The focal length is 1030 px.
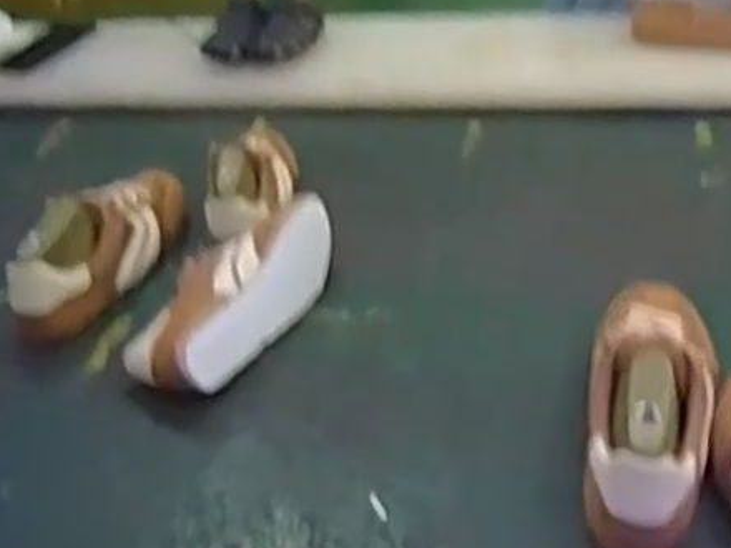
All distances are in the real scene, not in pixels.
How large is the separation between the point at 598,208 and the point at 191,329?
0.416 meters

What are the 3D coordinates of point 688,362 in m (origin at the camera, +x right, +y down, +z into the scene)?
(0.222, 0.061, 0.708)

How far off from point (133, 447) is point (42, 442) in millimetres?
74

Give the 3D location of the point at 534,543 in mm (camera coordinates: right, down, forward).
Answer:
(112, 178, 689)

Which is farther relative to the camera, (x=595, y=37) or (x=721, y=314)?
(x=595, y=37)

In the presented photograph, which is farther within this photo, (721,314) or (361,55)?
(361,55)

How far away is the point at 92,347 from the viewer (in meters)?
0.921

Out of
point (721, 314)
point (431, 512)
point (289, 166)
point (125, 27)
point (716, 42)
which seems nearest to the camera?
point (431, 512)

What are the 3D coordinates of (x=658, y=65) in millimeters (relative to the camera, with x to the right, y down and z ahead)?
(366, -260, 1272)

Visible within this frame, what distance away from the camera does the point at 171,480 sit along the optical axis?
2.540 ft

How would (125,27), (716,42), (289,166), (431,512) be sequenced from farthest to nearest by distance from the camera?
1. (125,27)
2. (716,42)
3. (289,166)
4. (431,512)

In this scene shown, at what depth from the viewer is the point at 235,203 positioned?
3.319 feet

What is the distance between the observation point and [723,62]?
4.052 feet

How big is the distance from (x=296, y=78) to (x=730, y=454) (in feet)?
2.675

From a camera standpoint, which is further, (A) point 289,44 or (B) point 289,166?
(A) point 289,44

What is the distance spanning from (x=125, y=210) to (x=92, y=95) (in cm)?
43.1

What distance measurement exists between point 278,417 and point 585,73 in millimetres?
701

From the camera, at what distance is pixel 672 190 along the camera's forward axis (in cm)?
107.1

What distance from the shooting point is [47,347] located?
905mm

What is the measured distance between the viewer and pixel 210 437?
81.5 cm

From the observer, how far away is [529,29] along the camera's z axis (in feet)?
4.502

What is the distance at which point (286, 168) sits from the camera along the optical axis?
1120 mm

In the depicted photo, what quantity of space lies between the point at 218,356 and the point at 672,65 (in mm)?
732
